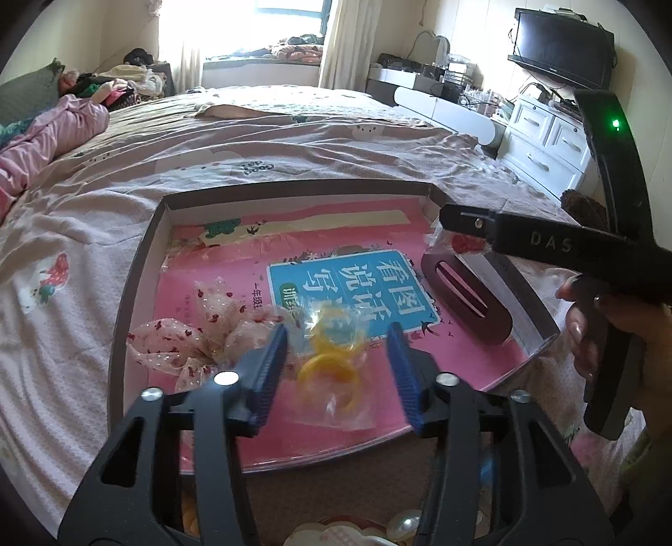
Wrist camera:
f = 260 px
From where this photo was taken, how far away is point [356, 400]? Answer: 5.0 in.
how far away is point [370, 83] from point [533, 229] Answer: 113.7 in.
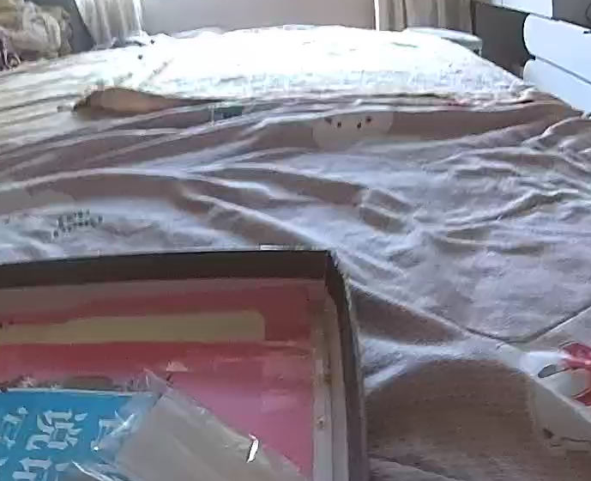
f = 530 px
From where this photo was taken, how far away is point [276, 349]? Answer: 10.6 in.
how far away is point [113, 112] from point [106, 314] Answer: 22.3 in.
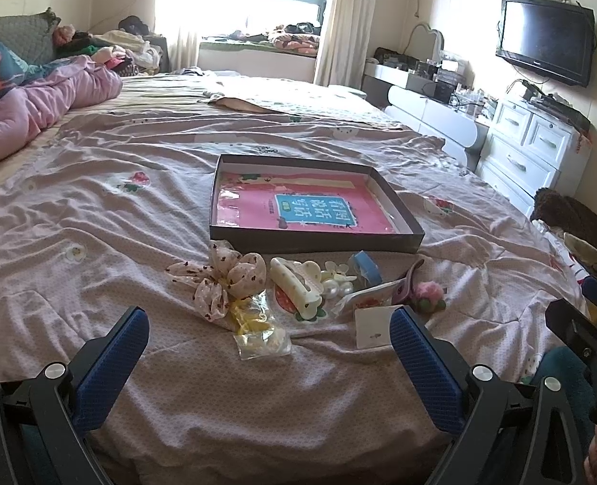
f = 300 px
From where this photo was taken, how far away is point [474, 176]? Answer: 30.2 in.
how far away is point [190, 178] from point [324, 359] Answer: 15.3 in.
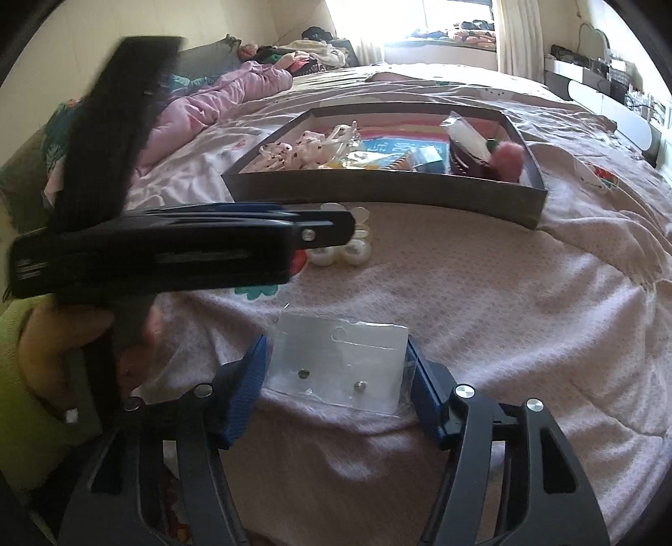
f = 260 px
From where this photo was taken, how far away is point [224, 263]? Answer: 2.9 in.
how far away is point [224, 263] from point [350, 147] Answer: 9.4 in.
